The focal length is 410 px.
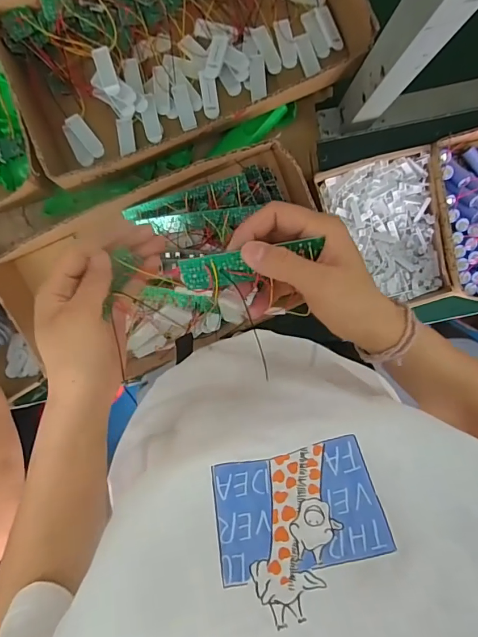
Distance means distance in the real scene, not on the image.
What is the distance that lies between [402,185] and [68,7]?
0.479m

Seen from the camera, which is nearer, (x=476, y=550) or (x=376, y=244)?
(x=476, y=550)

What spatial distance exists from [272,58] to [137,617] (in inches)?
23.60

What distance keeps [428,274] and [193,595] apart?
54.3cm

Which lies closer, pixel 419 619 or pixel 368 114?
pixel 419 619

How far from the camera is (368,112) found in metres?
0.514

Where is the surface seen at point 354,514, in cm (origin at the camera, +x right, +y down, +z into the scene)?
(6.0, 10.1, 20.9)

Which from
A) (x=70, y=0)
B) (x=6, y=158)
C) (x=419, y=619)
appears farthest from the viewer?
(x=6, y=158)

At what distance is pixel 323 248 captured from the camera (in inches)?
11.16

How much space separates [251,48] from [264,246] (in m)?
0.402

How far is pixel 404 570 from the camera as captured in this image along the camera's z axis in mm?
184

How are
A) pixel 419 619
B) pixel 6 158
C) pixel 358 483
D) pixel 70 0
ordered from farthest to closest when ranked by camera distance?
pixel 6 158, pixel 70 0, pixel 358 483, pixel 419 619

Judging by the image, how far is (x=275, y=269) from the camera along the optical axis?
0.275 metres

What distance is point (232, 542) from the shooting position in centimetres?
20.6

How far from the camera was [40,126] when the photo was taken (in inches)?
21.31

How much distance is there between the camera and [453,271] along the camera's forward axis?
56.5 cm

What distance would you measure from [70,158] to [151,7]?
8.50 inches

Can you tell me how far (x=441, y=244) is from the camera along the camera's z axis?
0.577m

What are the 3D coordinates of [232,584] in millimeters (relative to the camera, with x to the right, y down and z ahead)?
(-3, 124, 190)

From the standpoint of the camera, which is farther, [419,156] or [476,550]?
[419,156]

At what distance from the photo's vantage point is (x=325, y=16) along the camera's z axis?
0.535m

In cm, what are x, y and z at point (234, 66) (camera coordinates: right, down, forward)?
(-0.4, -32.2, 53.5)

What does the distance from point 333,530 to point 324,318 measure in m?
0.136
